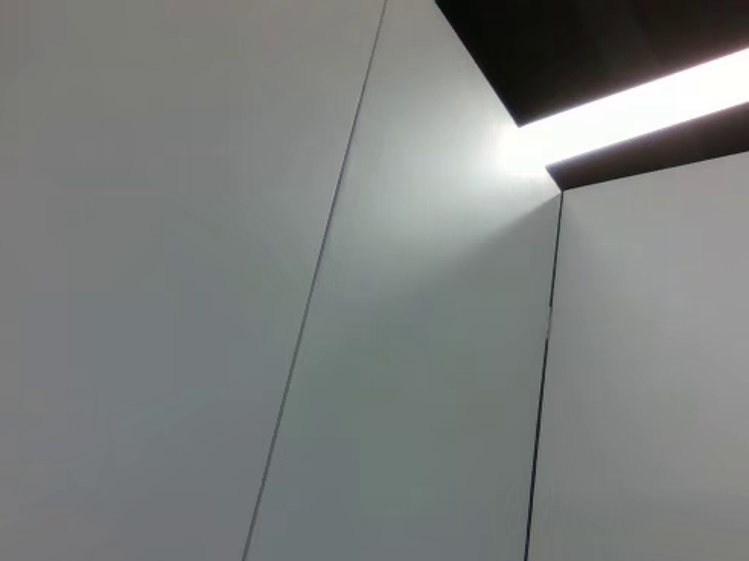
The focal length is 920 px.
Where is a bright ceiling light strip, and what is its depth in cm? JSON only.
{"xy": [713, 87], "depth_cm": 289.5}
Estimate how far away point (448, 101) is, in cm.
100.8
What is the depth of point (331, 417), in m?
0.75
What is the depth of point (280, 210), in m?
0.74
